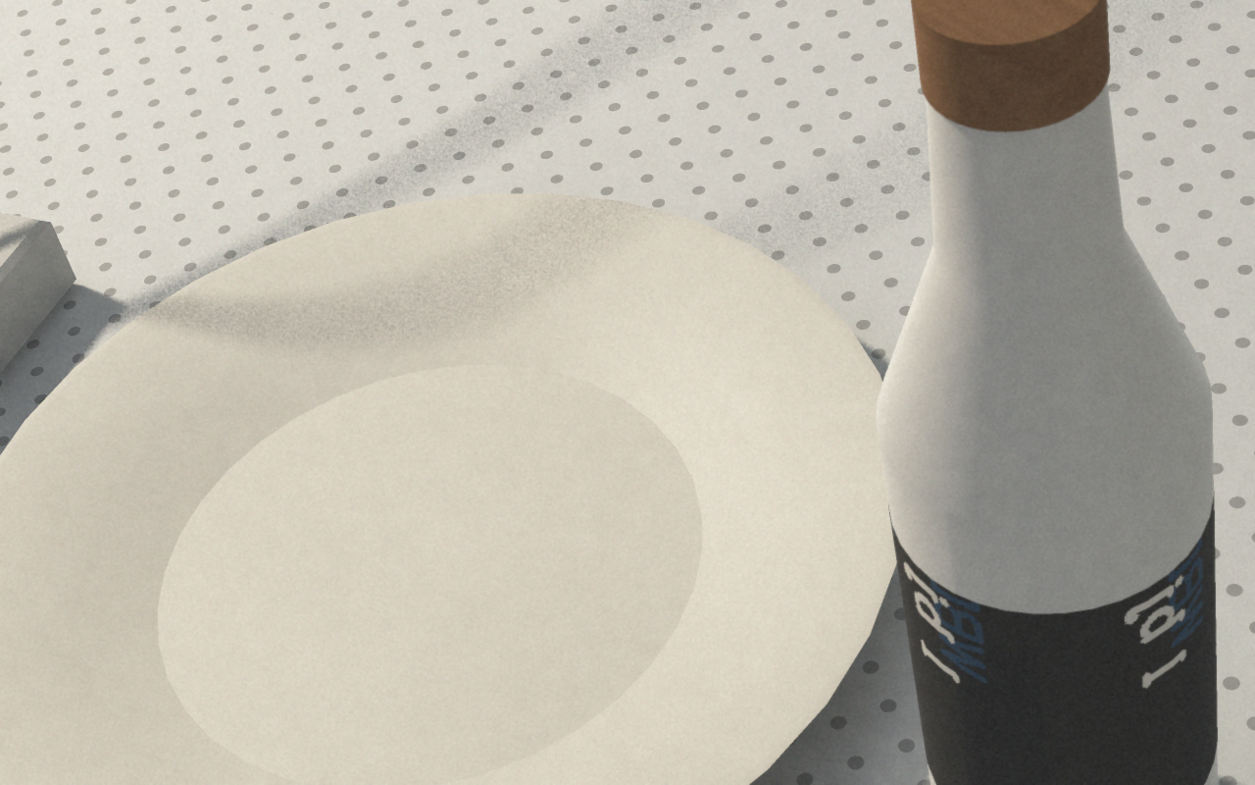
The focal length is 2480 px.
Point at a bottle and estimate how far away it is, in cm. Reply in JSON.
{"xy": [1046, 432], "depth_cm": 41.9}
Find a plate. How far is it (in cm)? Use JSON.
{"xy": [447, 513], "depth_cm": 64.1}
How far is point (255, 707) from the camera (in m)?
0.606
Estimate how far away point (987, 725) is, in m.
0.473
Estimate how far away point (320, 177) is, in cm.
75.7
